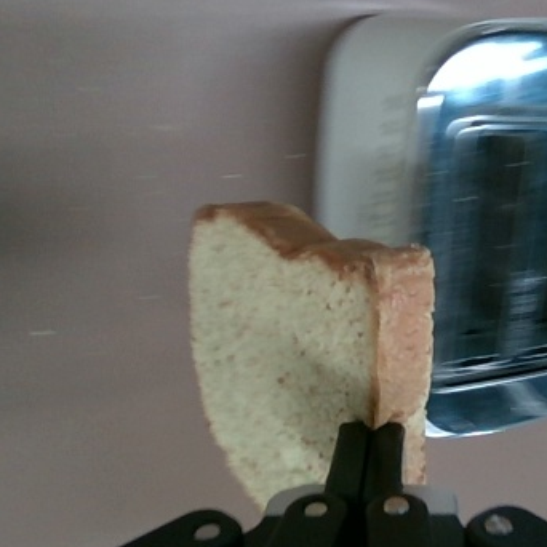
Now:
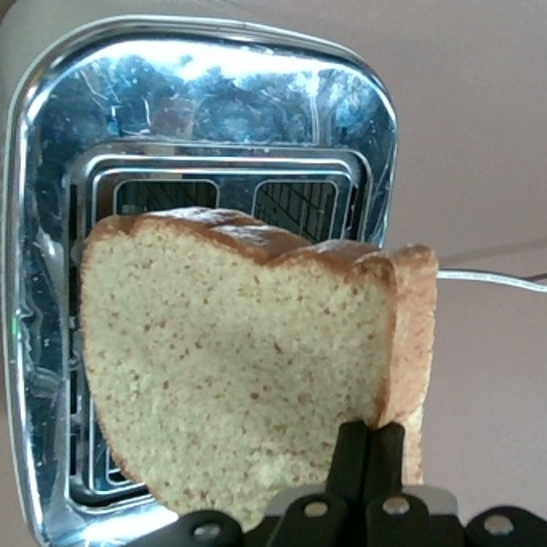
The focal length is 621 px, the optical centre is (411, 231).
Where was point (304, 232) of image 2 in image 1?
out of view
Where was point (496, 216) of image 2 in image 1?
out of view
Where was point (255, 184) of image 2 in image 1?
out of view
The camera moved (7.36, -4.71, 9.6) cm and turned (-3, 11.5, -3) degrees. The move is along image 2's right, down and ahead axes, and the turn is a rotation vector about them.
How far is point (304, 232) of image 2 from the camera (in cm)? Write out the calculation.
Match in image 1: out of view, so can't triangulate
Depth ≈ 27.5 cm
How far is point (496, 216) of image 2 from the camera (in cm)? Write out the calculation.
Match in image 1: out of view, so can't triangulate
Depth ≈ 59.7 cm
